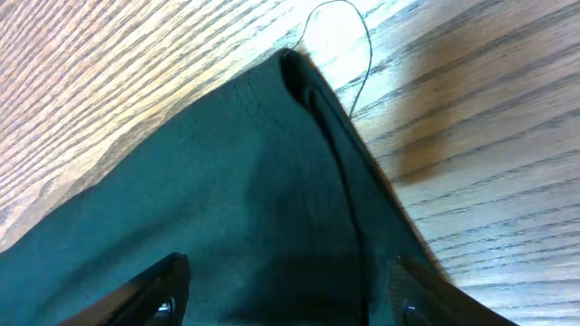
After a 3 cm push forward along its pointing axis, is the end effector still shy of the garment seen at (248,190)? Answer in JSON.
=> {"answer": true}
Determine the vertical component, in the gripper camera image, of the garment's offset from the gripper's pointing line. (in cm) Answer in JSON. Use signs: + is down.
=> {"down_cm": -0.5}
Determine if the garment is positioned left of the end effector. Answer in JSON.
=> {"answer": true}
